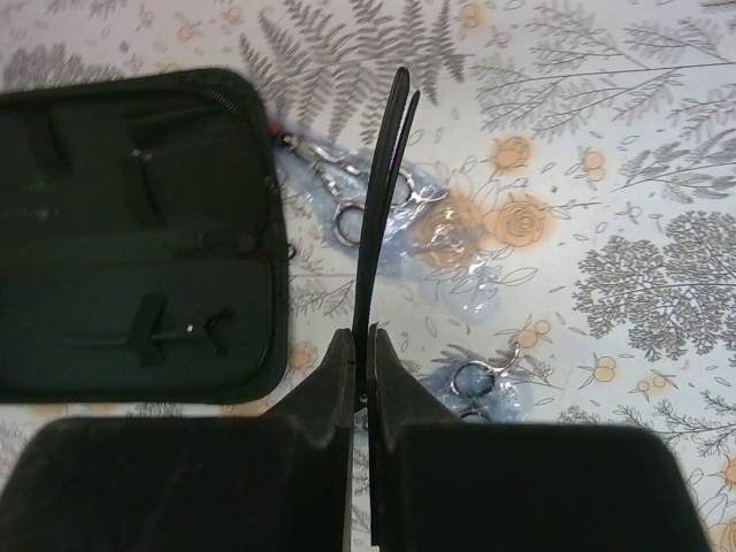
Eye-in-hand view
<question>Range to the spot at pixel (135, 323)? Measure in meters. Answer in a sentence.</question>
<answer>The distance between the lens and the spot at pixel (135, 323) is 0.278 m.</answer>
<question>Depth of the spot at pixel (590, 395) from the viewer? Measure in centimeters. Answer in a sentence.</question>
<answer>The estimated depth of the spot at pixel (590, 395) from the camera is 25.9 cm.</answer>
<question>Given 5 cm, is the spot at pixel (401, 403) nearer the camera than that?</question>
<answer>No</answer>
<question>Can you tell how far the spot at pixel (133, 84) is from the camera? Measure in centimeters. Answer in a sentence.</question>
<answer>From the lens, the spot at pixel (133, 84) is about 24.0 cm away.</answer>
